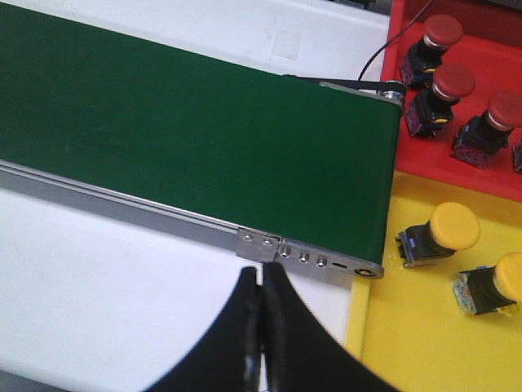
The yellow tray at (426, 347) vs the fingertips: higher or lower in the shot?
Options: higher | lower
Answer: lower
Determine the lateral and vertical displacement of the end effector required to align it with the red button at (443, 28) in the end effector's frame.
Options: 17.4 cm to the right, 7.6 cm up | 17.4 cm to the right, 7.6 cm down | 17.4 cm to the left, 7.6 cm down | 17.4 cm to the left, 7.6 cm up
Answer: 17.4 cm to the right, 7.6 cm up
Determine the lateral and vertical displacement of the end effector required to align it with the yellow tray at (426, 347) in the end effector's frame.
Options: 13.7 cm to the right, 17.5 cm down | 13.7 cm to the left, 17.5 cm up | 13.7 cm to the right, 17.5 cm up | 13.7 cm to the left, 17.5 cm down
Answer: 13.7 cm to the right, 17.5 cm down
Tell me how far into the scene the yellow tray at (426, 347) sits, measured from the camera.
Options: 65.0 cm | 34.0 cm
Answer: 34.0 cm
